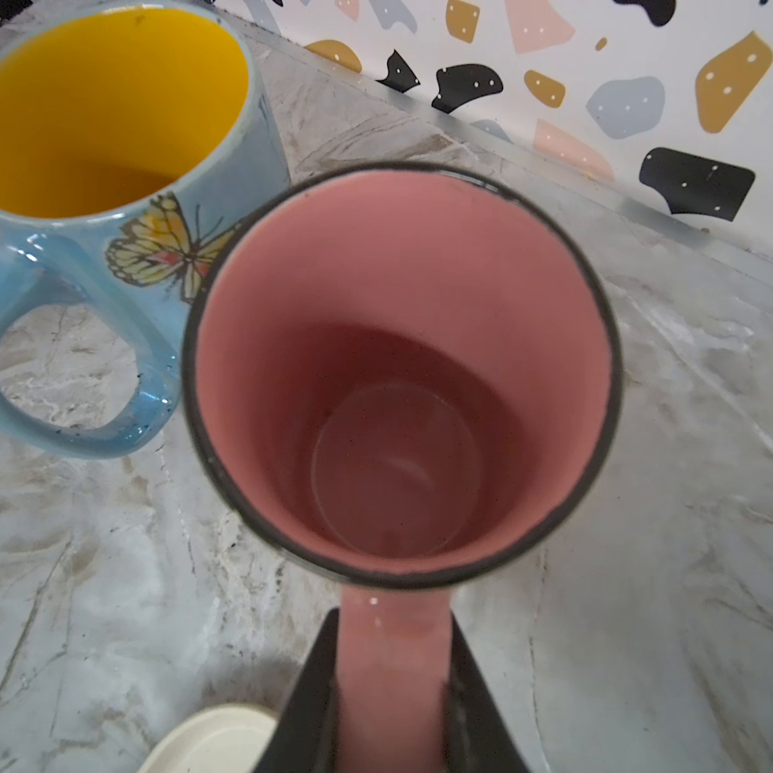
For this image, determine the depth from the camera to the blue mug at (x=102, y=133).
Approx. 15.0 centimetres
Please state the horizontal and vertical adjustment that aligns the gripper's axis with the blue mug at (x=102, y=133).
9.7 centimetres to the left; 9.2 centimetres up
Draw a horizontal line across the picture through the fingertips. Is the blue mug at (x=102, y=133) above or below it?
Above
